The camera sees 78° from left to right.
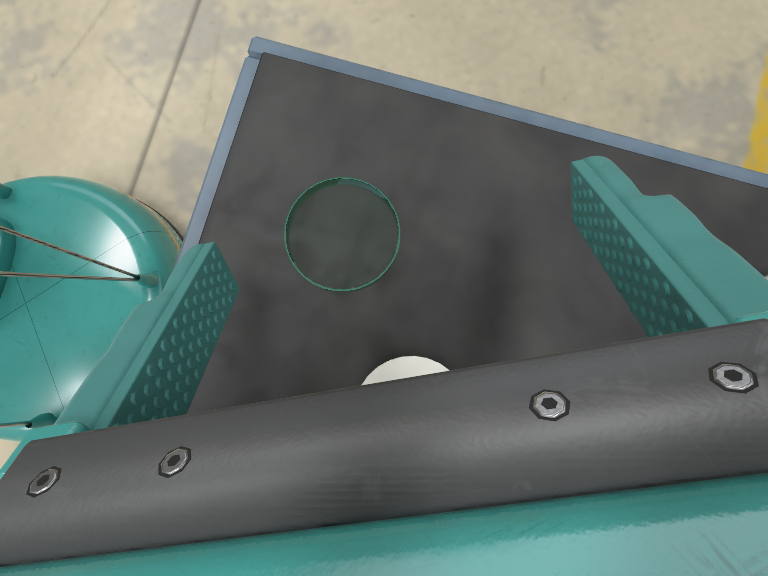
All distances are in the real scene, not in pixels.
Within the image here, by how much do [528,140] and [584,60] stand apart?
1124mm

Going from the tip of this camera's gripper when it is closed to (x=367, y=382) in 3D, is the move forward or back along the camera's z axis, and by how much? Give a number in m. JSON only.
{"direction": "forward", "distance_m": 0.085}

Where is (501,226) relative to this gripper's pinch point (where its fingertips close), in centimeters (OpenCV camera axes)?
(5.9, -1.4, 9.7)

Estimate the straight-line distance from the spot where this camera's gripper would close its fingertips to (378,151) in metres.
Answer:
0.115

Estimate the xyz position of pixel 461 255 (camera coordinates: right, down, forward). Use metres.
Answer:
(0.040, -0.017, 0.247)

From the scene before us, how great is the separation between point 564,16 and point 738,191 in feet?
3.811

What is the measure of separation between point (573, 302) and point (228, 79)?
1167mm

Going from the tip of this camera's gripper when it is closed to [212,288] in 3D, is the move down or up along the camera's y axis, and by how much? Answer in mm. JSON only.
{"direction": "down", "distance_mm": 18}

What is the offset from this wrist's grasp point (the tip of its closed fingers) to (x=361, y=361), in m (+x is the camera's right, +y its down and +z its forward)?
(-0.013, 0.055, 0.089)

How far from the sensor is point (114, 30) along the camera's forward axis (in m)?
1.187

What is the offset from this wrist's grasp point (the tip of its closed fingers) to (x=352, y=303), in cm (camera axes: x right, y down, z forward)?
(-1.8, 2.6, 9.3)

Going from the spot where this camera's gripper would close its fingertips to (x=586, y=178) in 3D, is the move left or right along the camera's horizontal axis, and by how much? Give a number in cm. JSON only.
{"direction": "right", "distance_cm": 5.2}

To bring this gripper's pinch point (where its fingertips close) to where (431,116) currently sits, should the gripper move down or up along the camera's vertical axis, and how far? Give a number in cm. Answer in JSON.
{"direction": "up", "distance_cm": 7.4}

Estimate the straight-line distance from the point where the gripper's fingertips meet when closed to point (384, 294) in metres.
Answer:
0.096

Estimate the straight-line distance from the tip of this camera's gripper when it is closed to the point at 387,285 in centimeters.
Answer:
9.5

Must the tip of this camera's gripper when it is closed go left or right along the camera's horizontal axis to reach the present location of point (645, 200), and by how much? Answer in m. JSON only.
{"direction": "right", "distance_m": 0.058}

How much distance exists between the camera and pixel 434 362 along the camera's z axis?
9.37 inches

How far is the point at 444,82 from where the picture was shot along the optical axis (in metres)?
1.173

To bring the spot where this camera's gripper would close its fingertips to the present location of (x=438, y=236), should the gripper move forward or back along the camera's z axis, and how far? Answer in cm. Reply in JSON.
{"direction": "forward", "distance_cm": 9.7}

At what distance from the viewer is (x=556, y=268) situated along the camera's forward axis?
9.70 inches
